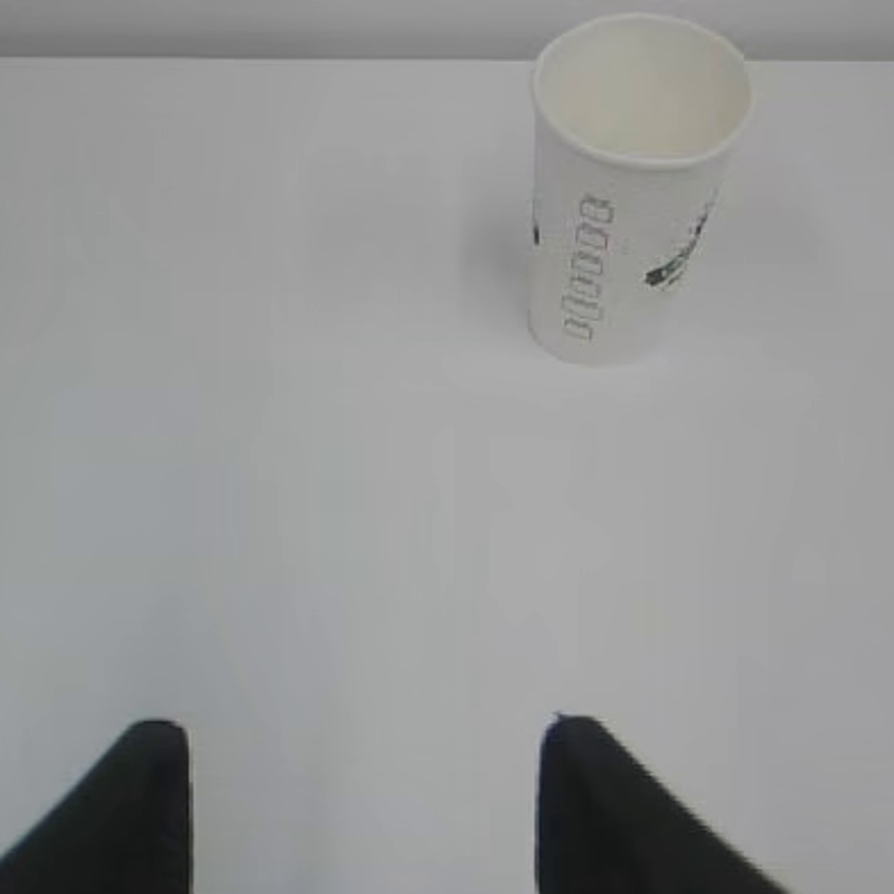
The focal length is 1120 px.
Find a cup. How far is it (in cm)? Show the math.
Pixel: (633, 180)
Edge pixels: (534, 187), (718, 190)
Size in pixels = √((718 - 534)² + (190 - 187)²) = 184 px
True size ≈ 6.7 cm
Distance from the camera = focal length · true size / size in pixels = 1120 · 6.7 / 184 = 40.8 cm
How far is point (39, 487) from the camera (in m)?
0.452
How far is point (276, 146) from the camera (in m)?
0.586
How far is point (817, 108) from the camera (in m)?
0.585
